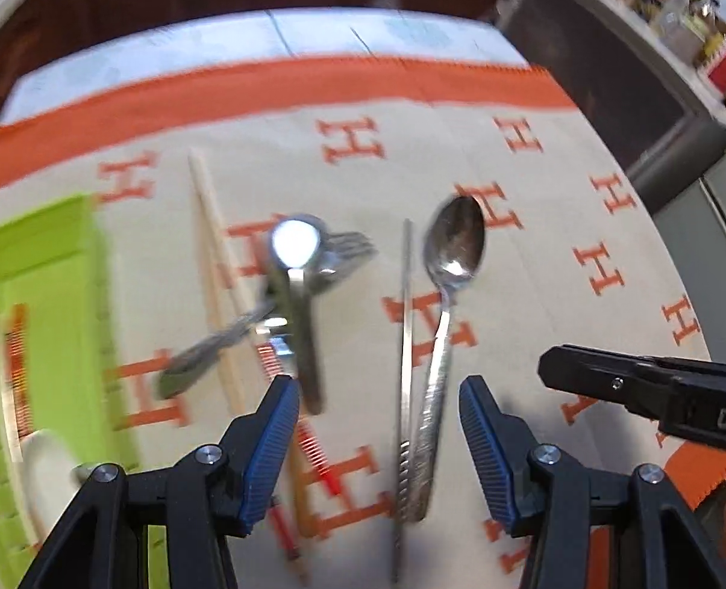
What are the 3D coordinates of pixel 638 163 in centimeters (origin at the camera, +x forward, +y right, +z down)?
(55.6, 55.1, -26.0)

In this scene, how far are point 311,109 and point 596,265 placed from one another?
272 millimetres

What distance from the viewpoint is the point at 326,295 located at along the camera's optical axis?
21.7 centimetres

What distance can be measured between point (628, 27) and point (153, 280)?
842 mm

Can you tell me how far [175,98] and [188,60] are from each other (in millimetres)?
74

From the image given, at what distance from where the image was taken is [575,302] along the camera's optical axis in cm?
25.2

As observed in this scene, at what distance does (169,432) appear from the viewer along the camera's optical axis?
0.560 feet

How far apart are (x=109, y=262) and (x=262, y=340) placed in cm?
11.4

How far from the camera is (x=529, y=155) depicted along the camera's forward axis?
0.306m

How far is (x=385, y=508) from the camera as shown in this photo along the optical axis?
6.95 inches

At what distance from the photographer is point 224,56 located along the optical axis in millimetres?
293

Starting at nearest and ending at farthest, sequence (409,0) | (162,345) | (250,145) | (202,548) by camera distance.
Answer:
(202,548) < (162,345) < (250,145) < (409,0)

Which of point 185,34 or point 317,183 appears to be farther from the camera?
point 185,34

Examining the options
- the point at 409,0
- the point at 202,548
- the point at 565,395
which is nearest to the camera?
the point at 202,548

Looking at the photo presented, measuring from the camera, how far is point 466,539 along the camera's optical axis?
174 millimetres

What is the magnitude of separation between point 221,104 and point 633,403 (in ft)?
1.083

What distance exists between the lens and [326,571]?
0.157 metres

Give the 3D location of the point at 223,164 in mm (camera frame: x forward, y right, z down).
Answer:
(238, -100, -91)

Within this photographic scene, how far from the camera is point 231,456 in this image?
8.0cm

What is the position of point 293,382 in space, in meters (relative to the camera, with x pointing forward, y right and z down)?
(0.118, -0.023, 0.029)

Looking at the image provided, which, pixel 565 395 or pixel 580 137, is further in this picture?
pixel 580 137

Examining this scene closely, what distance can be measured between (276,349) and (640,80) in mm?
789
